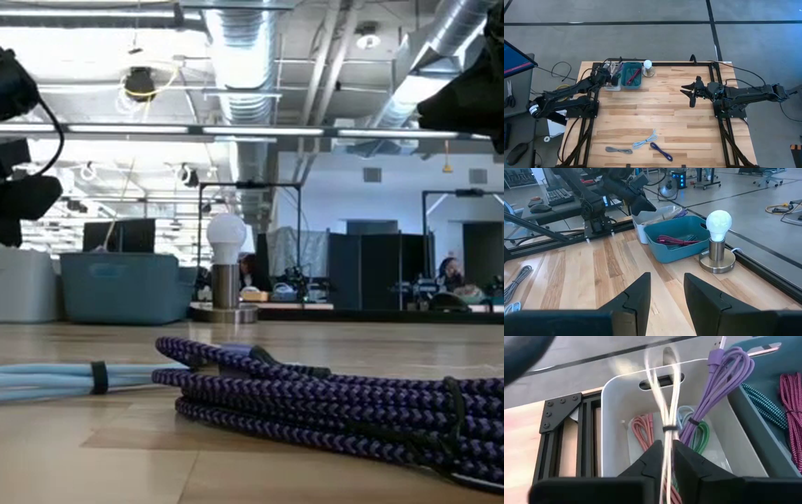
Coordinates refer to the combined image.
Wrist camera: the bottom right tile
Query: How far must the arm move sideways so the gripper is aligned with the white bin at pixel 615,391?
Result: From here, 5.6 cm to the left.
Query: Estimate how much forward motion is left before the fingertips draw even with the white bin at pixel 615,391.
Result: I'd say 8.4 cm.
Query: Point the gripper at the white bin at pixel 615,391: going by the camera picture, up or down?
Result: Shift up, then it points at the white bin at pixel 615,391.
